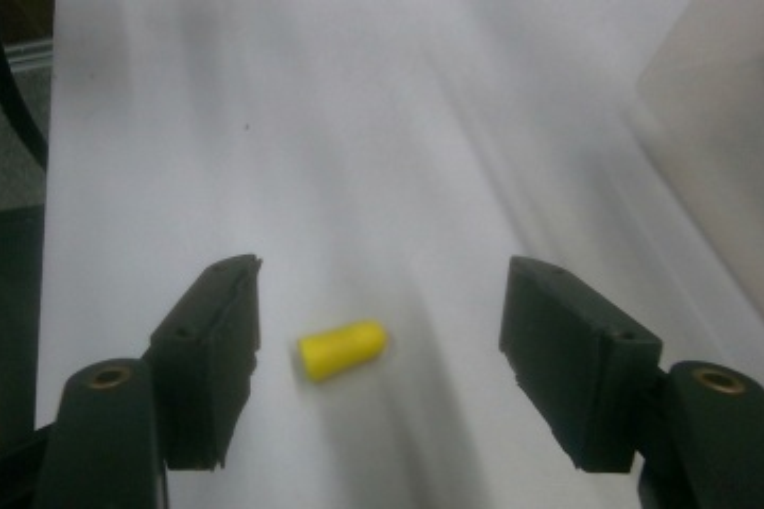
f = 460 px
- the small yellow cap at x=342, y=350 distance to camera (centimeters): 13.0
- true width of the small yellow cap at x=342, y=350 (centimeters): 1.1
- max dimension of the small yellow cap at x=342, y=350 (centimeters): 2.5
